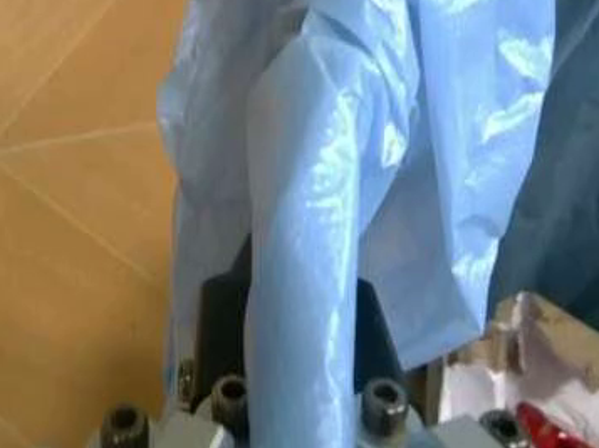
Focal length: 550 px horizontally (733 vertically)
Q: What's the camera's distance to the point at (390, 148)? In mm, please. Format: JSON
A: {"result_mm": 111}
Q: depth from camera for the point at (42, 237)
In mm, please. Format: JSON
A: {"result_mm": 467}
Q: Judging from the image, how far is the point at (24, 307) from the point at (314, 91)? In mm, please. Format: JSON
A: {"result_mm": 418}
